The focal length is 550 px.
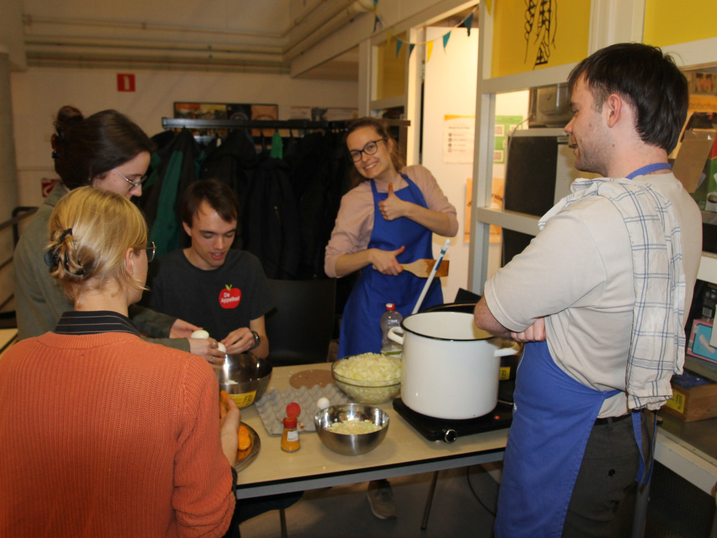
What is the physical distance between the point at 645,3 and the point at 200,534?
1.79 metres

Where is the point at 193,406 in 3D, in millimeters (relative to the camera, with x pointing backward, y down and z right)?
(-989, 246, -294)

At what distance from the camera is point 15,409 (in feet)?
3.14

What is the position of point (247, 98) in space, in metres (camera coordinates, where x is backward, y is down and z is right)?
(-6.68, -2.06, -1.34)

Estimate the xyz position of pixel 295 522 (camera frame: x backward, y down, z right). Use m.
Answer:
(-2.48, 1.14, -0.29)

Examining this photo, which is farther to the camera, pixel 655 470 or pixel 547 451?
pixel 655 470

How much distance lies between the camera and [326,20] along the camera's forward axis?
4.54 meters

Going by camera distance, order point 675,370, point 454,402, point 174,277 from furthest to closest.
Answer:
1. point 174,277
2. point 454,402
3. point 675,370

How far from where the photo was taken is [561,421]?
4.00 feet

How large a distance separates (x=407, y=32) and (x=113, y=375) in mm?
2936

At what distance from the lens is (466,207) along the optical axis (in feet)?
11.6

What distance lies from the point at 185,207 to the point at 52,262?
136cm

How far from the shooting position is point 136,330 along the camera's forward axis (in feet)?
3.54

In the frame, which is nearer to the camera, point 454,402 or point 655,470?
point 454,402

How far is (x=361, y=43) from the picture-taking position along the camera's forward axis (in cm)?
408

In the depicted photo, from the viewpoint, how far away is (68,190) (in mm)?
1619

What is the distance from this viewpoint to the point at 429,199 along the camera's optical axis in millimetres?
2636

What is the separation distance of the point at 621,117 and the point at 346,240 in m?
1.56

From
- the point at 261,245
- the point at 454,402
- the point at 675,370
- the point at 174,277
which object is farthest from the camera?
the point at 261,245

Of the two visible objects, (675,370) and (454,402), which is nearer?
(675,370)

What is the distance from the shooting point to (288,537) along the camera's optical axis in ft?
7.75

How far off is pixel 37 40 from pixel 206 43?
1.69 m

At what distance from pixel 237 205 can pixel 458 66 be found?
179 cm
